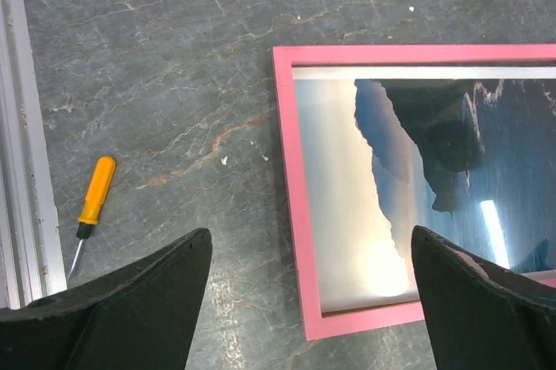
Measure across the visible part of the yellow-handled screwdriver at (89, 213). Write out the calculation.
Real size ≈ 13.6 cm
Edge pixels: (68, 278), (109, 156)
Size in pixels = √((109 - 68)² + (278 - 156)²) = 129 px
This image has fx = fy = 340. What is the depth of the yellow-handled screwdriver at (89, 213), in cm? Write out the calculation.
Depth = focal length × real size / size in pixels = 340 × 13.6 / 129 = 35.8 cm
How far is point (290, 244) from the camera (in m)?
0.408
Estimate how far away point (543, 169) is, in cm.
47.4
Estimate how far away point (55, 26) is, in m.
0.379
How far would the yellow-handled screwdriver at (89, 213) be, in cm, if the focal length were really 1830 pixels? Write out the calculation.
Depth = focal length × real size / size in pixels = 1830 × 13.6 / 129 = 192.9 cm
